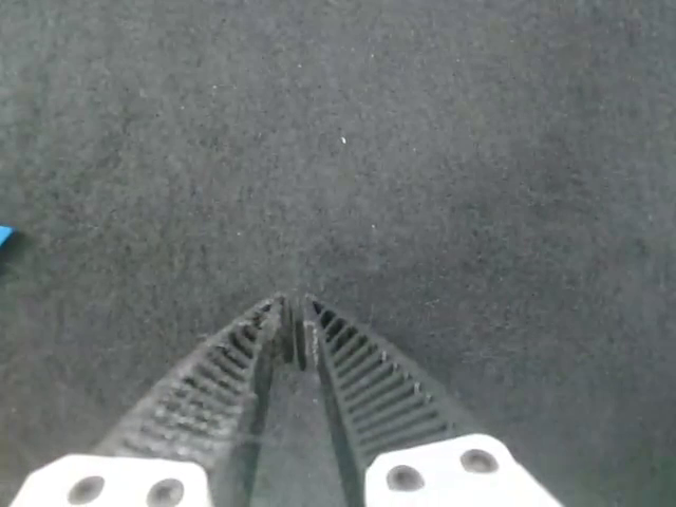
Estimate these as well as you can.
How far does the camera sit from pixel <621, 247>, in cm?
15.1 cm
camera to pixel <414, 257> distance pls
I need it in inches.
5.9 in
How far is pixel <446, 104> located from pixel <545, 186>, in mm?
41 mm
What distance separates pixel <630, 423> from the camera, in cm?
14.8 cm
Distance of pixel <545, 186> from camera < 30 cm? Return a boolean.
true
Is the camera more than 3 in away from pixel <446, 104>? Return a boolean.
true
